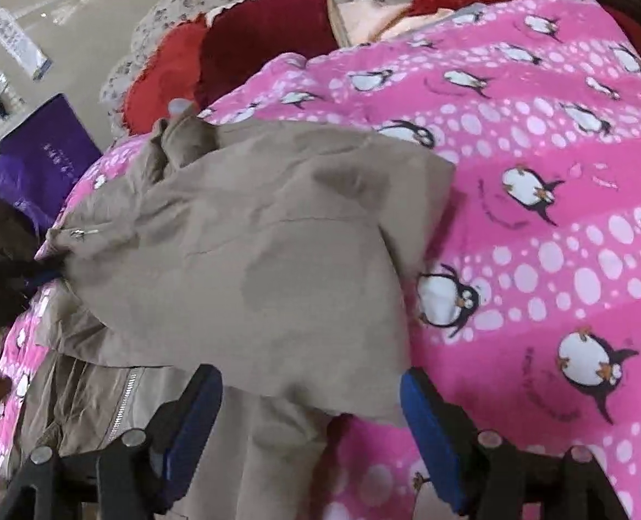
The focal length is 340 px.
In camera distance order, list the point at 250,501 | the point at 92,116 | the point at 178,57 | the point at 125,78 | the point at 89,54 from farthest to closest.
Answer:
1. the point at 92,116
2. the point at 89,54
3. the point at 125,78
4. the point at 178,57
5. the point at 250,501

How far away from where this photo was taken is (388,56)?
368 millimetres

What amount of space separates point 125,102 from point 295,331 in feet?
3.340

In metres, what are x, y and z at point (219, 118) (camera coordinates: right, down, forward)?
(-0.145, -0.209, 0.447)

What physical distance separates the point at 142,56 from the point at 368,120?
39.21 inches

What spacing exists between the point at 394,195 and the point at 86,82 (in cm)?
167.3

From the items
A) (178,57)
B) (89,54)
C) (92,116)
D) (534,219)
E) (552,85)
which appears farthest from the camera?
(92,116)

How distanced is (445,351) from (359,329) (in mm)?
68

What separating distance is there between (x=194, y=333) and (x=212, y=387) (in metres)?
0.119

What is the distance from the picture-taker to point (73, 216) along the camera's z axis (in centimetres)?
37.9

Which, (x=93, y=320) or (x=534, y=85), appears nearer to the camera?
(x=534, y=85)

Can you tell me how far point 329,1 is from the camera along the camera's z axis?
0.565m

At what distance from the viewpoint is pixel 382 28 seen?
53.6 centimetres

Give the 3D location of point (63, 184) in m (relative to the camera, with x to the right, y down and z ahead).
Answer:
(-0.643, -0.205, 0.653)

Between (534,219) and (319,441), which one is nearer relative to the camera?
(319,441)

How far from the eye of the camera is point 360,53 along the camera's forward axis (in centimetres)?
40.2

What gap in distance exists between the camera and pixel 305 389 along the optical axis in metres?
0.169

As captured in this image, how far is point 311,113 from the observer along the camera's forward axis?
0.282 m

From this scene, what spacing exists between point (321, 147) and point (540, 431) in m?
0.214

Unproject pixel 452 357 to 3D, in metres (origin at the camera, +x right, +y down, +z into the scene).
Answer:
(0.082, 0.059, 0.191)

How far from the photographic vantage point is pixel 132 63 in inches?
34.31

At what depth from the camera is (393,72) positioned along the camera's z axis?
33.4 centimetres
